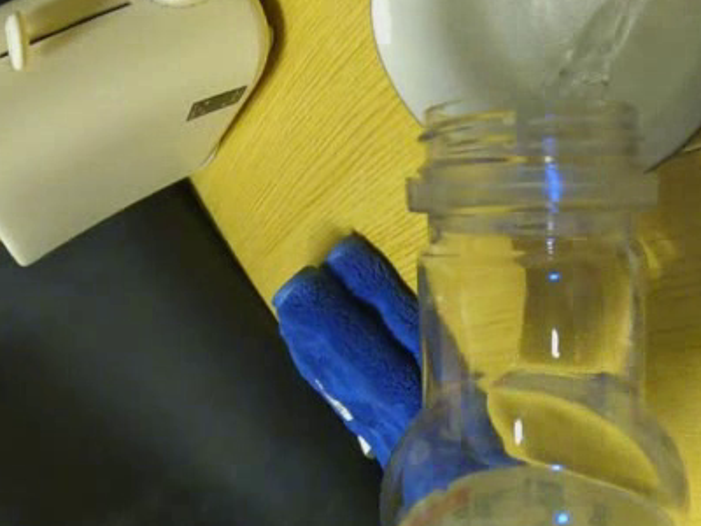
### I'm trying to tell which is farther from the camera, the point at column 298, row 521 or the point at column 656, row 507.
point at column 298, row 521

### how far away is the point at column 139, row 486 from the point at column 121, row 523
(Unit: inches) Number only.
1.4

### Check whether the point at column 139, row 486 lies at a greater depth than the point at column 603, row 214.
Yes

